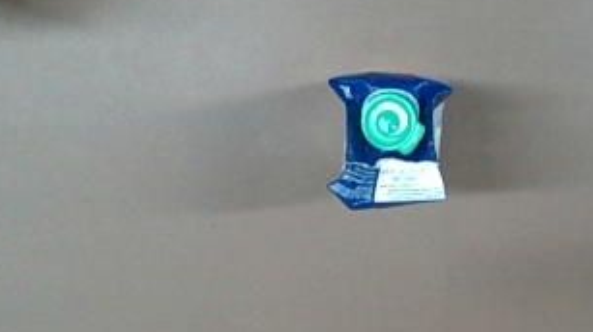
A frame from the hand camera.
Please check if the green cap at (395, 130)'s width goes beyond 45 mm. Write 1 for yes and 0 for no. 0
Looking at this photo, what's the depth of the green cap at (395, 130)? 405 mm
